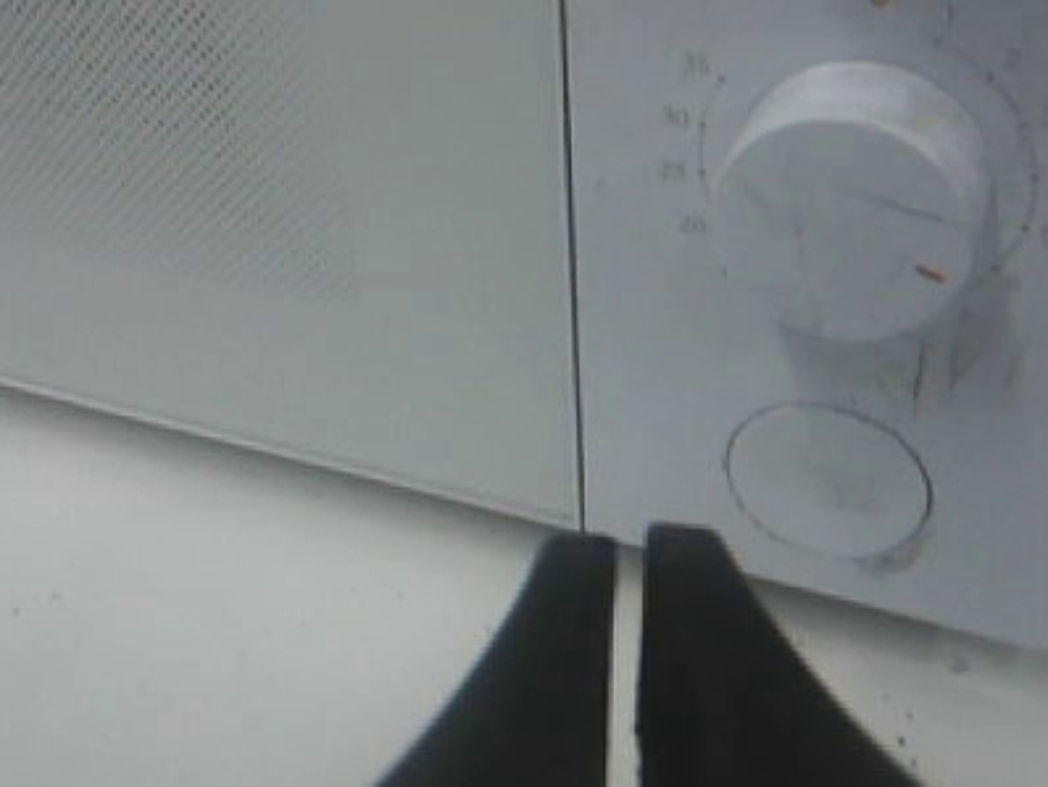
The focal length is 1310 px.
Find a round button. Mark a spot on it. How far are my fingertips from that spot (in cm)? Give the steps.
Where the fingertips would meet: pixel (622, 627), depth ≈ 12.0 cm
Round button: pixel (830, 482), depth ≈ 22.8 cm
Forward = object depth - fingertip depth = 22.8 - 12.0 = 10.8 cm
Right of the fingertips ≈ 3.6 cm
Down from the fingertips ≈ 0.3 cm
Straight-line distance = sqrt(forward^2 + right^2 + down^2) = sqrt(10.8^2 + 3.6^2 + 0.3^2) = 11.4 cm
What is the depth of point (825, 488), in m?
0.229
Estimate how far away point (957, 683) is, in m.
0.248
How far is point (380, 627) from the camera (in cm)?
26.0
